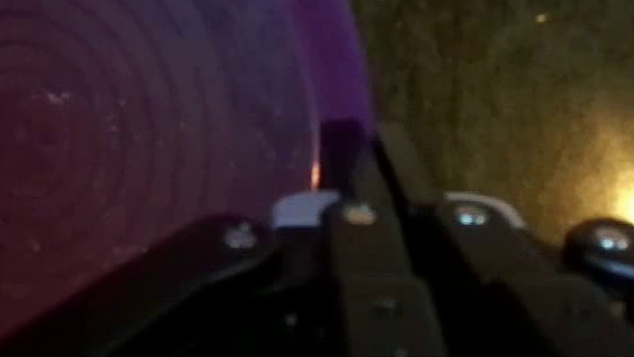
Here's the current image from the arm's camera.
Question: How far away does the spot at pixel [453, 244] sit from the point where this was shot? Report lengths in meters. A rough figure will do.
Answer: Maybe 0.13 m.

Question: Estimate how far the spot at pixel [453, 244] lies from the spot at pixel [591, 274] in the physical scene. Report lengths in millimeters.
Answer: 18 mm

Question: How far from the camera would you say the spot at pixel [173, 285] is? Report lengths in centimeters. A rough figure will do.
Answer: The camera is 11 cm from the spot at pixel [173, 285].

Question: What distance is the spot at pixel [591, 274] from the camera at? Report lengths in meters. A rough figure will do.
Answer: 0.12 m from the camera.

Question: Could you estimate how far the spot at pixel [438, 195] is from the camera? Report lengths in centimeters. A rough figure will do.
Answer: Depth: 14 cm.

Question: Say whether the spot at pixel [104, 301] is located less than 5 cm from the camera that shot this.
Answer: no

